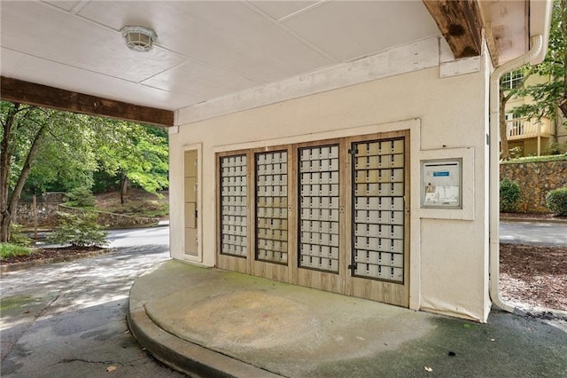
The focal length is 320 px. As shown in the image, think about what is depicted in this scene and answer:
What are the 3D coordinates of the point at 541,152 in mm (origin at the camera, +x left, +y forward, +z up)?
(-13766, 16797, 1960)

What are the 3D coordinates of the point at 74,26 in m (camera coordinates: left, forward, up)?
(2.12, 3.20, 1.65)

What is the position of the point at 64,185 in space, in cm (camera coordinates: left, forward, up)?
(1494, 2147, 21)

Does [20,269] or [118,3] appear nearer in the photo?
[118,3]

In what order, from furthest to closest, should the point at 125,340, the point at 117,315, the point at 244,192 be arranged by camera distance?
the point at 244,192 → the point at 117,315 → the point at 125,340

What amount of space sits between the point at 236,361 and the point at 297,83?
143 inches

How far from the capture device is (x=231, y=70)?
439cm

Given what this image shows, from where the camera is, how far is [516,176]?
1466cm

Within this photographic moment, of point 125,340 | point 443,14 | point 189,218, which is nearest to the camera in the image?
point 443,14

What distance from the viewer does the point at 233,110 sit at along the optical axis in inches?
215

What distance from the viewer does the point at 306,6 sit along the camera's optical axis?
9.36 ft

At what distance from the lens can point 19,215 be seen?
17.2 metres

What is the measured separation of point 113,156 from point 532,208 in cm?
1777

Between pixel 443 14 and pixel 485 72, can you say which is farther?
pixel 485 72

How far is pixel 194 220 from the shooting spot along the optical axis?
6305 millimetres

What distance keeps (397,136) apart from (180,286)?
3721 mm

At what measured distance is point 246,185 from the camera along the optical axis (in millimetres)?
5387

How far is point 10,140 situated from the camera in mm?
8930

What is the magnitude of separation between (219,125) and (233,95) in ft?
2.07

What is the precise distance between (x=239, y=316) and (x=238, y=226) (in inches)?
85.8

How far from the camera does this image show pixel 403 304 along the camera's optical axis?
3705 millimetres

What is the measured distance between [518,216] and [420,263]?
12.4 meters
